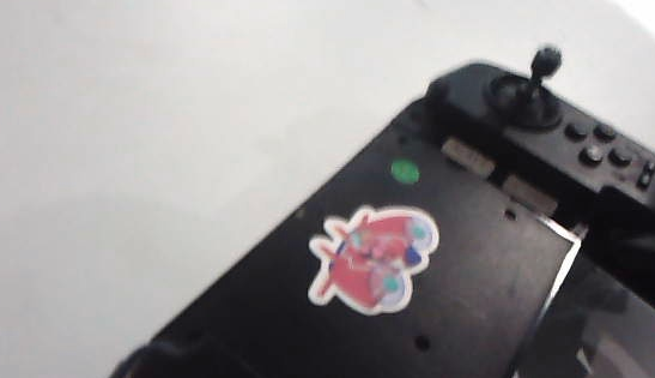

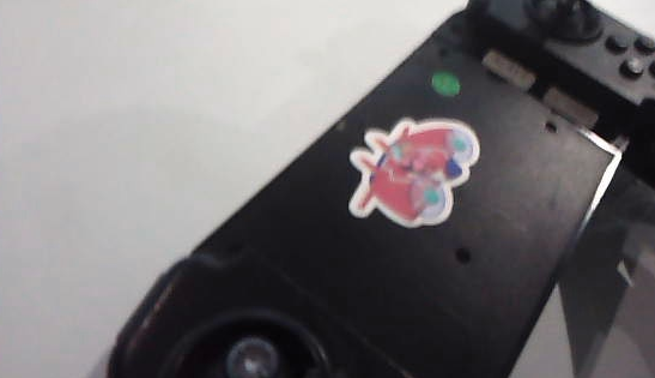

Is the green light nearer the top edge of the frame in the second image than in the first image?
yes

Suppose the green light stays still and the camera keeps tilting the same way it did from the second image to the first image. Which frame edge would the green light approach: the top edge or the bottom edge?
the bottom edge

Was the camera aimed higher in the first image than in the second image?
yes

